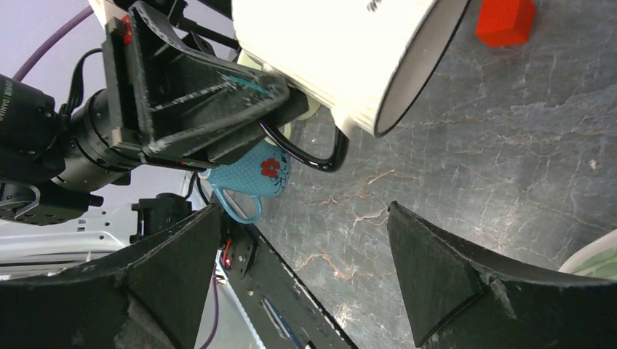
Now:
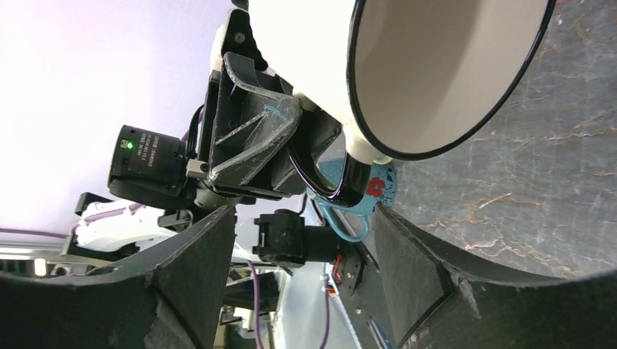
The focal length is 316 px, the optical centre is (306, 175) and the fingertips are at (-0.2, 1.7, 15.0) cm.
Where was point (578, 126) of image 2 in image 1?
[444, 114]
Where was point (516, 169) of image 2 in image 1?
[399, 149]
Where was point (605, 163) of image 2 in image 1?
[462, 143]
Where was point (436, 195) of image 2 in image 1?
[329, 175]
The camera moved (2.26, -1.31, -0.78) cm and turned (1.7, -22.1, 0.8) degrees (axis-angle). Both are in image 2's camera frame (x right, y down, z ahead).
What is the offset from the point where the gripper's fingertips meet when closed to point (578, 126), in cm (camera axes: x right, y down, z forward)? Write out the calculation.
Match in image 1: (444, 114)
Lens distortion: small
Corrected for the turn = (444, 114) rotated by (-1.7, 22.1, -0.8) degrees = (627, 103)
Parallax in x = 627 - 578 = 49 px
Pixels from centre = 627 - 306 = 321 px
Depth = (focal length * move right - pixels from centre * move ahead) / parallax = (316 * 2.26 - 321 * (-0.78)) / 49 = (714.16 - (-250.38)) / 49 = 964.54 / 49 = 19.7 cm
Right of the camera ≈ 17.2 cm
Down from the camera ≈ -3.1 cm
Offset = (right, down, depth) - fingertips = (17.2, -3.1, 19.7) - (-0.2, 1.7, 15.0) = (17.4, -4.8, 4.7) cm
Is that point where the fingertips would close? no
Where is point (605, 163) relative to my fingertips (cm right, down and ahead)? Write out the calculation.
Match in image 1: (462, 143)
Lens distortion: small
Corrected for the turn = (462, 143) rotated by (-1.7, 22.1, -0.8) degrees = (660, 139)
Parallax in x = 660 - 605 = 55 px
Pixels from centre = 660 - 306 = 354 px
Depth = (focal length * move right - pixels from centre * move ahead) / parallax = (316 * 2.26 - 354 * (-0.78)) / 55 = (714.16 - (-276.12)) / 55 = 990.28 / 55 = 18.0 cm
Right of the camera ≈ 17.2 cm
Down from the camera ≈ -0.7 cm
Offset = (right, down, depth) - fingertips = (17.2, -0.7, 18.0) - (-0.2, 1.7, 15.0) = (17.4, -2.4, 3.0) cm
Is that point where the fingertips would close? no
